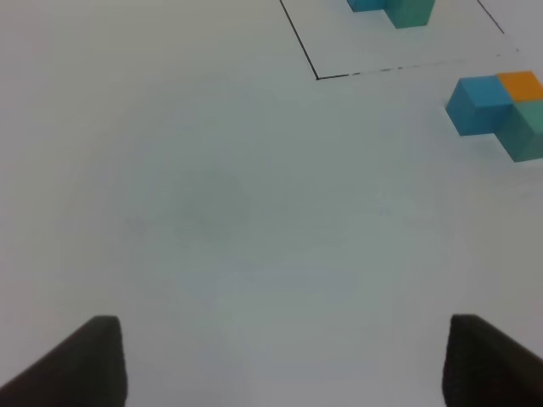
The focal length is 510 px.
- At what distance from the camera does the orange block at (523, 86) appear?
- Roughly 0.479 m
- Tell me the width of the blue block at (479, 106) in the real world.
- Roughly 0.062 m
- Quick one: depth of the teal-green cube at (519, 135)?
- Roughly 0.465 m
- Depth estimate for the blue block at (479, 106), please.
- Roughly 0.462 m
